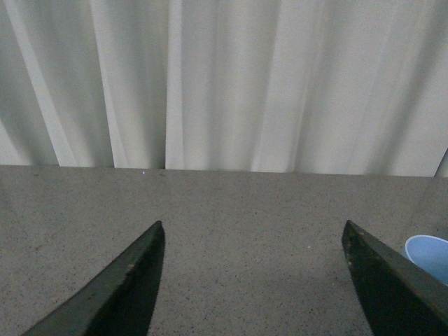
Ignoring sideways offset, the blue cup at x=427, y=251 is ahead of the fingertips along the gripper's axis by 17.6 cm.
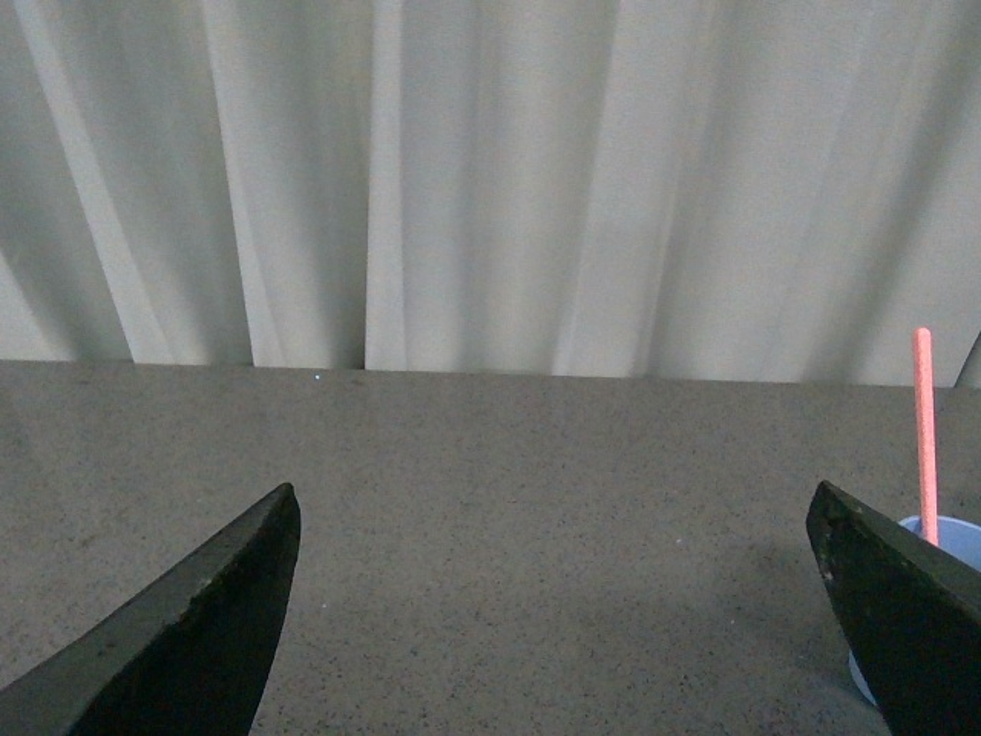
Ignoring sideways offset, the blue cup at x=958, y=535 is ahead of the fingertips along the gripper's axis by 17.5 cm.
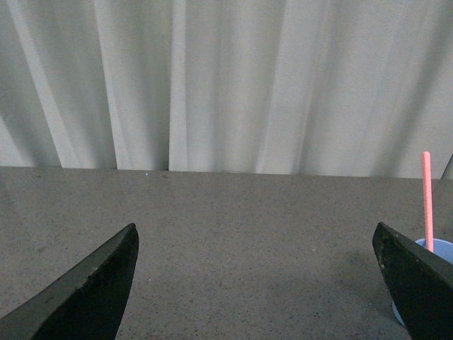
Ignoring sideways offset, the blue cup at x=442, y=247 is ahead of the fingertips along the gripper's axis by 17.5 cm.
